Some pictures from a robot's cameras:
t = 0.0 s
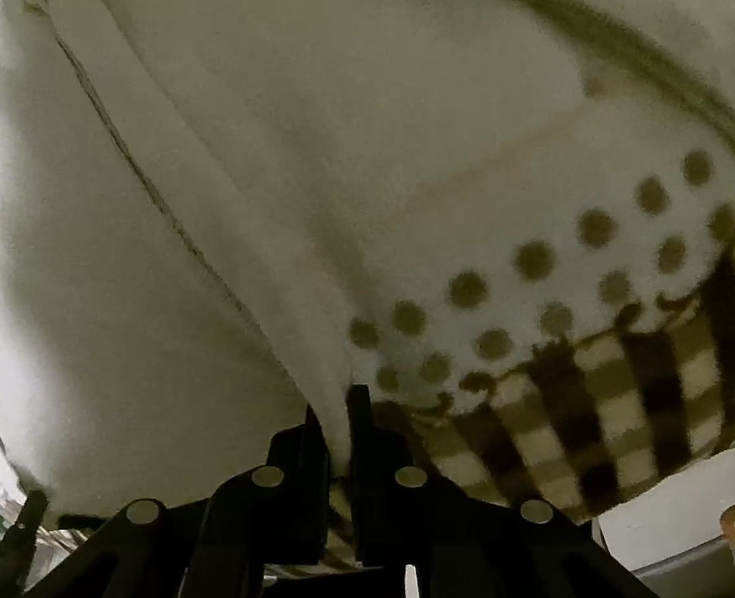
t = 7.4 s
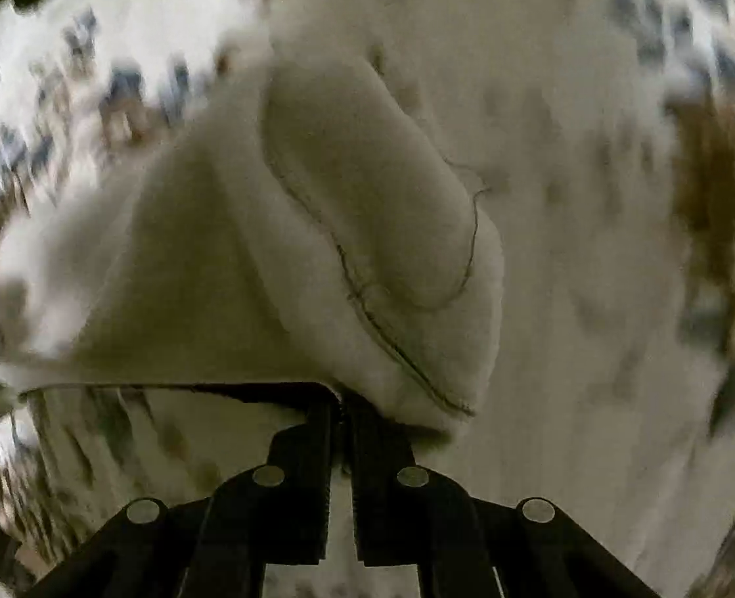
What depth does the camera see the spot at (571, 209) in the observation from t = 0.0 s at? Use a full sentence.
In camera coordinates, the spot at (571, 209) in the observation from t = 0.0 s has a depth of 75 mm.
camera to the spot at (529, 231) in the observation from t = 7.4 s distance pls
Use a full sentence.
The depth of the spot at (529, 231) in the observation from t = 7.4 s is 172 mm.
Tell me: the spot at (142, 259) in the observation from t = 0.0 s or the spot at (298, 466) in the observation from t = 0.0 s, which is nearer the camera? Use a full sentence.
The nearer to the camera, of the spot at (142, 259) in the observation from t = 0.0 s and the spot at (298, 466) in the observation from t = 0.0 s, is the spot at (298, 466) in the observation from t = 0.0 s.
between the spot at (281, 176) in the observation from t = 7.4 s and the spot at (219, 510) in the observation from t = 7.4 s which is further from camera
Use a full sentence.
For the spot at (281, 176) in the observation from t = 7.4 s versus the spot at (219, 510) in the observation from t = 7.4 s, the deeper object is the spot at (281, 176) in the observation from t = 7.4 s.
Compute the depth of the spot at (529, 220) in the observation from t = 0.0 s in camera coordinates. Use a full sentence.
Seen from the camera, the spot at (529, 220) in the observation from t = 0.0 s lies at a depth of 78 mm.
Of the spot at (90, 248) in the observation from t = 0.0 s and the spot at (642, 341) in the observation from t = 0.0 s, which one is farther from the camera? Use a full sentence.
Of the spot at (642, 341) in the observation from t = 0.0 s and the spot at (90, 248) in the observation from t = 0.0 s, the more remote from the camera is the spot at (90, 248) in the observation from t = 0.0 s.
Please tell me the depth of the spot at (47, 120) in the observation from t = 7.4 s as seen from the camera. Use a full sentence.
The spot at (47, 120) in the observation from t = 7.4 s sits 272 mm from the camera.
